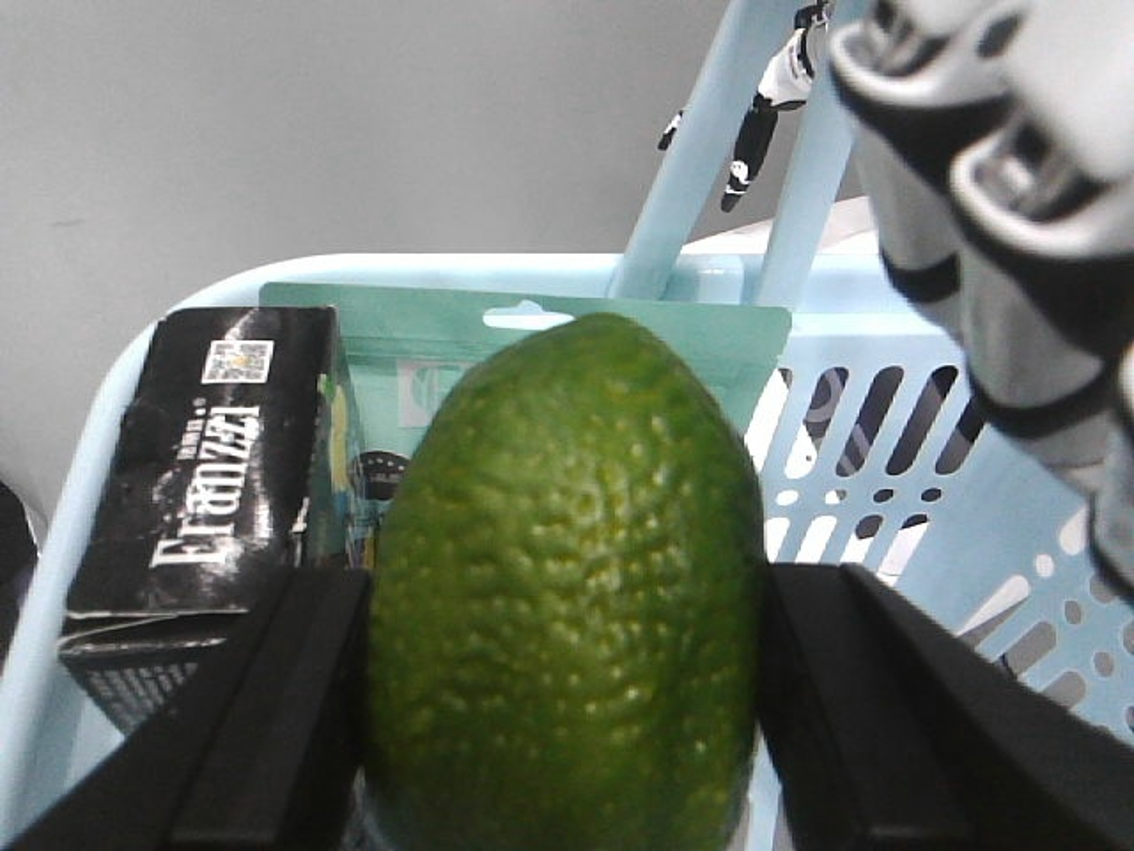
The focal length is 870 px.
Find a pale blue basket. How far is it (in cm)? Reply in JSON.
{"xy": [101, 440], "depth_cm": 19.2}
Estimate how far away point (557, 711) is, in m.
0.092
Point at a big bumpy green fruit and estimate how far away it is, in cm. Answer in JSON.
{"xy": [569, 584], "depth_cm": 9.3}
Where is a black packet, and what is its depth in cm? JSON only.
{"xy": [202, 479], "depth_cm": 18.3}
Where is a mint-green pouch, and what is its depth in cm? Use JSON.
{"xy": [417, 316], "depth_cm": 22.7}
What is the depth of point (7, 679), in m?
0.171
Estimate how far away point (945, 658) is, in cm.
8.7
